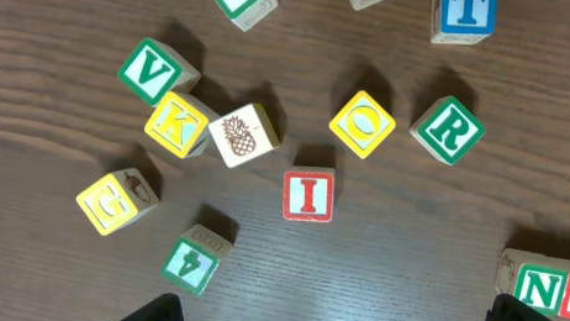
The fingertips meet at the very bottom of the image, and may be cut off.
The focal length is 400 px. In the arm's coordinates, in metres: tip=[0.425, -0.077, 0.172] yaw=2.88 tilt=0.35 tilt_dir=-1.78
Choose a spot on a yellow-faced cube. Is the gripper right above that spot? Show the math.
Yellow-faced cube: at (362, 125)
Going straight down, the gripper lands at: (333, 206)
Gap right in the picture ≈ 0.017 m
Gap up in the picture ≈ 0.049 m
Picture right, in the arm's axes = (cos(yaw), sin(yaw)) = (cos(2.88), sin(2.88)) = (-0.966, 0.259)
Picture up, in the arm's axes = (-sin(yaw), cos(yaw)) = (-0.259, -0.966)
Move = gap right × picture right + gap up × picture up = 0.017 × (-0.966, 0.259) + 0.049 × (-0.259, -0.966) = (-0.029, -0.043) m
Goal = tip + move = (0.425, -0.077) + (-0.029, -0.043) = (0.396, -0.120) m
Length of the move = √((-0.029)² + (-0.043)²) = 0.052 m
Lined up (within 0.02 m)? 0.052 ≥ 0.02, so no
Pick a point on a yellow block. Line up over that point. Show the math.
Yellow block: at (107, 205)
Going straight down, the gripper lands at: (333, 206)
Gap right in the picture ≈ -0.140 m
Gap up in the picture ≈ -0.001 m
Picture right, in the arm's axes = (cos(yaw), sin(yaw)) = (cos(2.88), sin(2.88)) = (-0.966, 0.259)
Picture up, in the arm's axes = (-sin(yaw), cos(yaw)) = (-0.259, -0.966)
Move = gap right × picture right + gap up × picture up = -0.140 × (-0.966, 0.259) + (-0.001) × (-0.259, -0.966) = (0.135, -0.035) m
Goal = tip + move = (0.425, -0.077) + (0.135, -0.035) = (0.560, -0.112) m
Length of the move = √(0.135² + (-0.035)²) = 0.139 m
Lined up before the move (within 0.02 m)? 0.139 ≥ 0.02, so no
